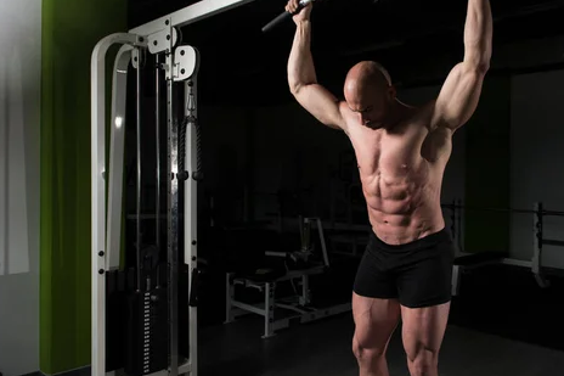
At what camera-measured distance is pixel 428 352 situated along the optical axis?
166 centimetres

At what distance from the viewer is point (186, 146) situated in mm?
2564

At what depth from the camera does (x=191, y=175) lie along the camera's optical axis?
8.32 ft

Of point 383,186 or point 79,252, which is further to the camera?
point 79,252

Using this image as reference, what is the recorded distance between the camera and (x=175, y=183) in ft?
8.09

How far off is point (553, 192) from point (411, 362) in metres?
5.30

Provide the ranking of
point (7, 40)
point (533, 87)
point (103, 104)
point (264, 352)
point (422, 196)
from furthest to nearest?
point (533, 87), point (264, 352), point (7, 40), point (103, 104), point (422, 196)

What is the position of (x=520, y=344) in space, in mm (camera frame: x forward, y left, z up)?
(3630, -1568, -1029)

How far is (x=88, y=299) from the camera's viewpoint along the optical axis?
308 centimetres

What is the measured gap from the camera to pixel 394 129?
1.65 metres

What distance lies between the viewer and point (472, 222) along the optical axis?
684cm

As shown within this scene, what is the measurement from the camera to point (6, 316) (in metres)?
2.97

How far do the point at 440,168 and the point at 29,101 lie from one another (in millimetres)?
2263

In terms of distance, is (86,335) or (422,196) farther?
(86,335)

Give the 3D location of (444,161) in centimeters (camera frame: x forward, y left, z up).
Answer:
(166, -49, 8)

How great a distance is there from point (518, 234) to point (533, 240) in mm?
294

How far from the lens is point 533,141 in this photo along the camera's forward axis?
6431 millimetres

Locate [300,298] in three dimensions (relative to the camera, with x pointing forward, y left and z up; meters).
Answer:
(4.46, -0.15, -0.88)

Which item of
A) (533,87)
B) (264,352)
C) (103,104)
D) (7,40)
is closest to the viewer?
(103,104)

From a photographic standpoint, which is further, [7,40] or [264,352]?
[264,352]

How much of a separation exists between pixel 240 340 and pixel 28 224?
5.10ft

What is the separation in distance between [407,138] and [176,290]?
133cm

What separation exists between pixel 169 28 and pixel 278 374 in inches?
75.8
